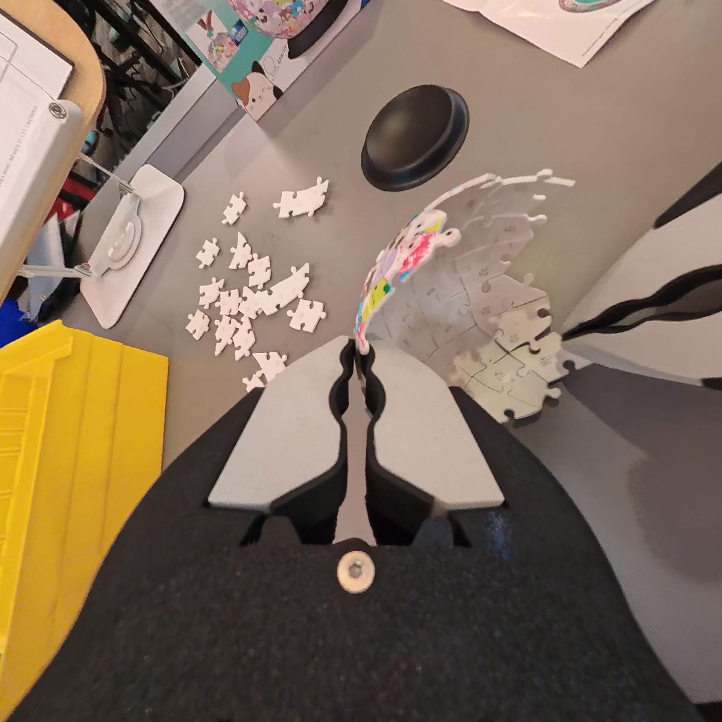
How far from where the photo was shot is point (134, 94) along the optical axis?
1.979 metres

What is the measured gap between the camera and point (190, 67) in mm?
1954

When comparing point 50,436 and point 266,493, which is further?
point 50,436

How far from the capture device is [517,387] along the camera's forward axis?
0.174 m

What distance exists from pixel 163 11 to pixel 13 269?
11.07 inches

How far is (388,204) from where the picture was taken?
250 millimetres

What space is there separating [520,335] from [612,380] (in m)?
0.051

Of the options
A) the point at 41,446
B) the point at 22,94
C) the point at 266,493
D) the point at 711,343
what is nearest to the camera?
the point at 266,493

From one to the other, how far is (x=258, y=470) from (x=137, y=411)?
309 millimetres

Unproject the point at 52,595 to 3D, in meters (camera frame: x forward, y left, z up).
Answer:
(0.222, 0.227, -0.172)

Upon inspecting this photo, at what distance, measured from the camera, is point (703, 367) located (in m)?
0.102

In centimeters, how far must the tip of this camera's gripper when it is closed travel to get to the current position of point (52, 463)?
27.1

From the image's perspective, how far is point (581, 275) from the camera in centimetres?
17.8

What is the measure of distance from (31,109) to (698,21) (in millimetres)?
503

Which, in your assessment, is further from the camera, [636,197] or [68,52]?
[68,52]

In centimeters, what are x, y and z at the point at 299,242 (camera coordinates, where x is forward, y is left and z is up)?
(28.9, 5.8, 11.3)

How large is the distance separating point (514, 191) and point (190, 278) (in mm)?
355

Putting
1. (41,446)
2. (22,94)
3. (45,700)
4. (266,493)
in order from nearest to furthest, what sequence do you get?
(45,700) < (266,493) < (41,446) < (22,94)

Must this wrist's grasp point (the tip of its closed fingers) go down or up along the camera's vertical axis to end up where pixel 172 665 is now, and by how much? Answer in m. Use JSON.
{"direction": "down", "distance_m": 0.050}

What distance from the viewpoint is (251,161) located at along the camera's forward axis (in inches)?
13.73

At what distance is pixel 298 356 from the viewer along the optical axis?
26.4cm

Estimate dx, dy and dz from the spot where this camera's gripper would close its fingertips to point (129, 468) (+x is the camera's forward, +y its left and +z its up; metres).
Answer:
(0.144, 0.218, -0.112)

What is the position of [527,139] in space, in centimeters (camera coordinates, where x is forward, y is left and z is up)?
(20.7, -11.4, 15.2)

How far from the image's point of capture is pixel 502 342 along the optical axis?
0.182m

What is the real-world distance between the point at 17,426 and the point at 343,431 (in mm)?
497

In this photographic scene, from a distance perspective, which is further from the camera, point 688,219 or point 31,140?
point 31,140

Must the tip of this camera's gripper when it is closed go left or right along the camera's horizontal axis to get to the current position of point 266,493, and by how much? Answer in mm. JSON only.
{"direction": "left", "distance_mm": 19}
